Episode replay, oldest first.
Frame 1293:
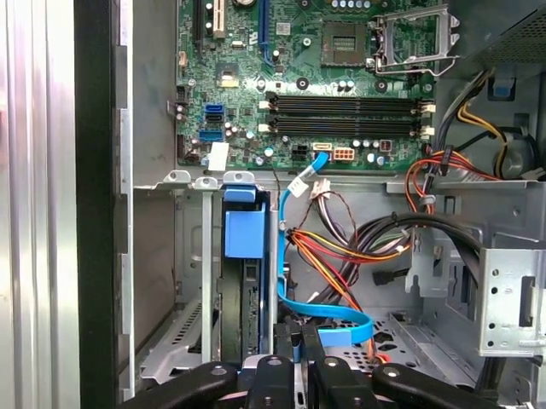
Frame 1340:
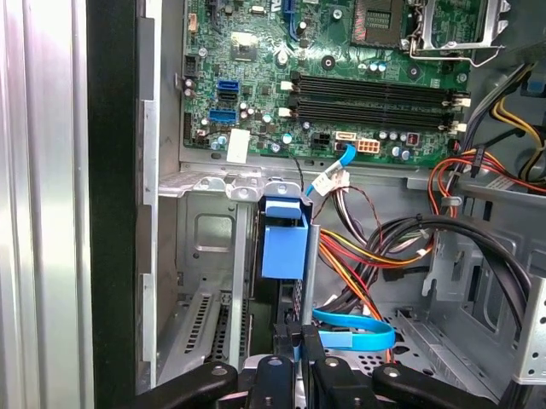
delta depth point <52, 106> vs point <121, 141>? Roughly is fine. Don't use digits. sixteen centimetres
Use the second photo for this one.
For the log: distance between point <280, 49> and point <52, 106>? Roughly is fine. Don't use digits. twenty-one centimetres
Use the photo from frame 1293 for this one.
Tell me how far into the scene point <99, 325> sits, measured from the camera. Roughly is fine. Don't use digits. eighteen centimetres
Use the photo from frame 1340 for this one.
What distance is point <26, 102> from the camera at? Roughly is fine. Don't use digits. twenty-nine centimetres
